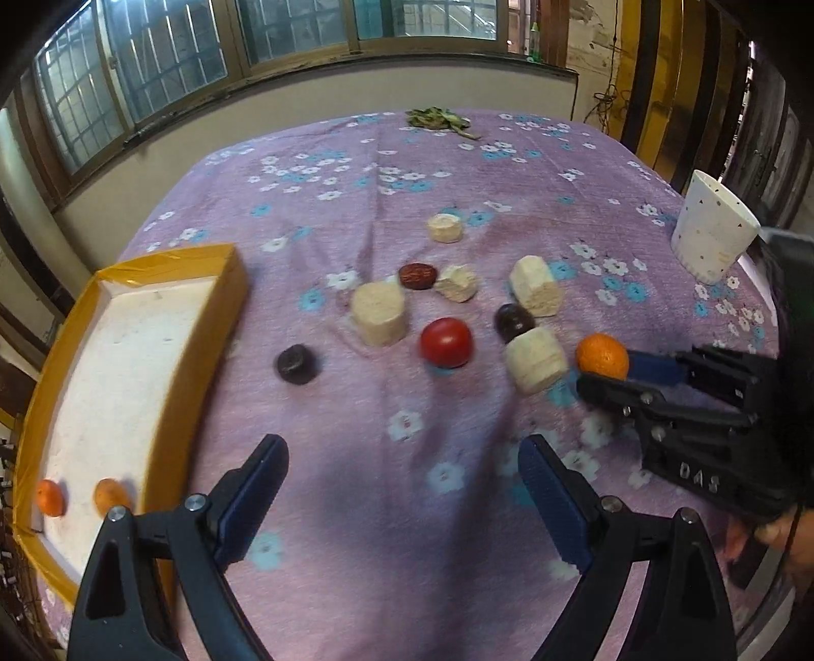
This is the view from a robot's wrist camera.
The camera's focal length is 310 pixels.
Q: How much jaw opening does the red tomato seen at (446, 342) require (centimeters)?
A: 3.2 centimeters
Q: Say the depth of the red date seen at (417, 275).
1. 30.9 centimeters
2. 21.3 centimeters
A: 2.
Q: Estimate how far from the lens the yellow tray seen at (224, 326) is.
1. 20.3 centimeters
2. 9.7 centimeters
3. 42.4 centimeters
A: 1.
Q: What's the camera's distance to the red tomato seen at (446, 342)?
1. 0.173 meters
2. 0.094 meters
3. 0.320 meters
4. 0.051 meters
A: 1.
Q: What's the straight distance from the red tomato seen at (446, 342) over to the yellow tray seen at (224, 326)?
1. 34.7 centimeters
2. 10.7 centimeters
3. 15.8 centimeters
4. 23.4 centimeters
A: 3.
